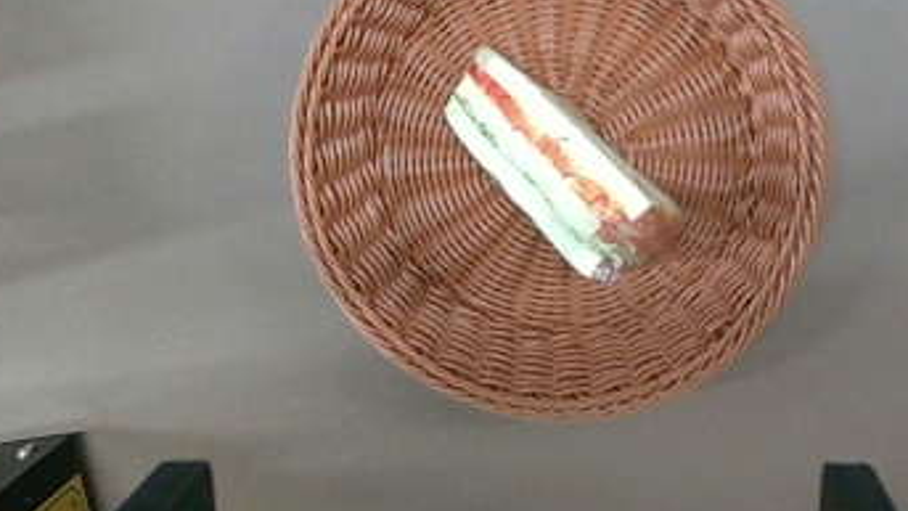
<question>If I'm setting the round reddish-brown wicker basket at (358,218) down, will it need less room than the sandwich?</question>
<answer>no</answer>
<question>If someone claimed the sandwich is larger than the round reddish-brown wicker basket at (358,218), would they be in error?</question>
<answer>yes</answer>
